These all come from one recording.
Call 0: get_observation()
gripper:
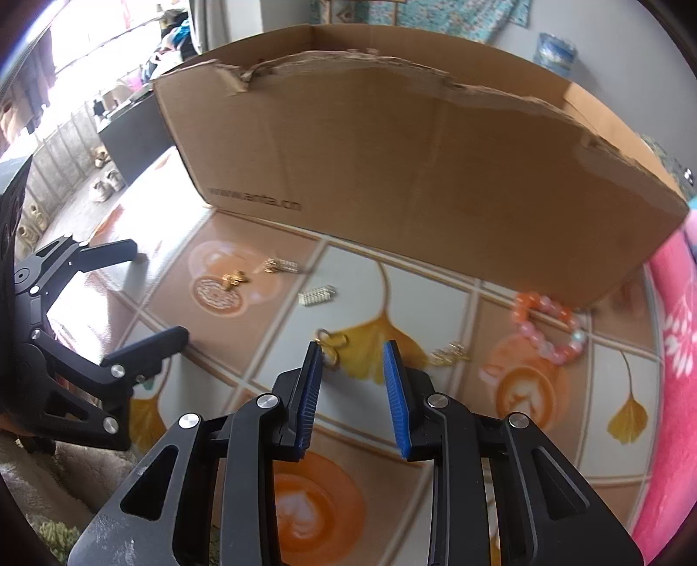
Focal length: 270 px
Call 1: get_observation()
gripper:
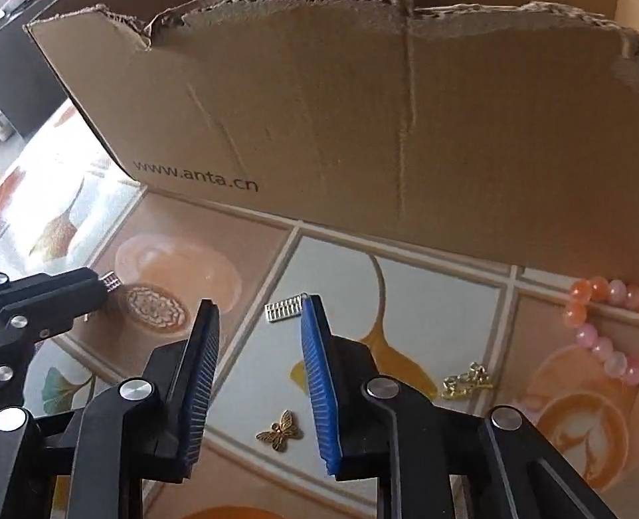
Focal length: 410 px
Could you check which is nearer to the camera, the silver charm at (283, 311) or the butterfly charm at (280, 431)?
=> The butterfly charm, by the look of it.
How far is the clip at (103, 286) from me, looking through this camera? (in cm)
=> I'd estimate 17.7 centimeters.
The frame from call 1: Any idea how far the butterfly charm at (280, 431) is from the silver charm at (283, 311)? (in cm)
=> Approximately 5.1 centimeters.
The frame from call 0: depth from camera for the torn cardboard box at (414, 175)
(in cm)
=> Looks like 10.6 centimeters.
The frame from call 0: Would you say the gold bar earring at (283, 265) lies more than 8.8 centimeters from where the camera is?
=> Yes
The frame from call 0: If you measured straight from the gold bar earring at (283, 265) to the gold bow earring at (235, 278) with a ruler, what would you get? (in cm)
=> The distance is about 3.0 centimeters.
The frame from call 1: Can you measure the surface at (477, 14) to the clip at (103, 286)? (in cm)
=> approx 18.7 centimeters
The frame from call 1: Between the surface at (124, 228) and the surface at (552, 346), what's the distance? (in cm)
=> I get 21.8 centimeters.
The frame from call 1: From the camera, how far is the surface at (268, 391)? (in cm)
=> Looks like 15.4 centimeters.
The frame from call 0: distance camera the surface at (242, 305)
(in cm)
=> The surface at (242, 305) sits about 13.8 centimeters away.
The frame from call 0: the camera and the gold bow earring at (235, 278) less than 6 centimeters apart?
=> No
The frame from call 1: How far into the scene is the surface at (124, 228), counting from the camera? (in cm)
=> About 20.7 centimeters from the camera.
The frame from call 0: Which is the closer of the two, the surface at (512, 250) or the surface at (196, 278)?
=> I'd say the surface at (512, 250).
